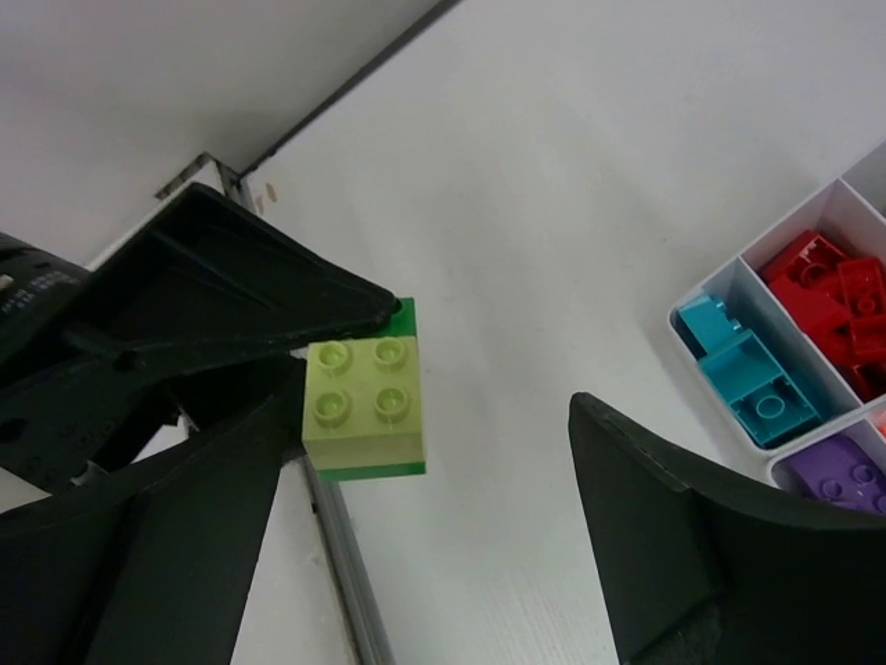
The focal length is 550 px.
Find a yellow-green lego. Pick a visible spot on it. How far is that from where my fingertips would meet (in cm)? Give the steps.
Where the fingertips would meet: pixel (426, 407), depth ~ 14.9 cm
Yellow-green lego: pixel (362, 423), depth ~ 14.6 cm
Forward = object depth - fingertip depth = 14.6 - 14.9 = -0.3 cm
Right of the fingertips ~ -1.7 cm
Down from the fingertips ~ 0.4 cm
Total distance = sqrt(forward**2 + right**2 + down**2) = sqrt((-0.3)**2 + (-1.7)**2 + 0.4**2) = 1.8 cm
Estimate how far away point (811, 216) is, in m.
0.275
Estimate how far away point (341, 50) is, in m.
0.641
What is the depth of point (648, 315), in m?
0.387
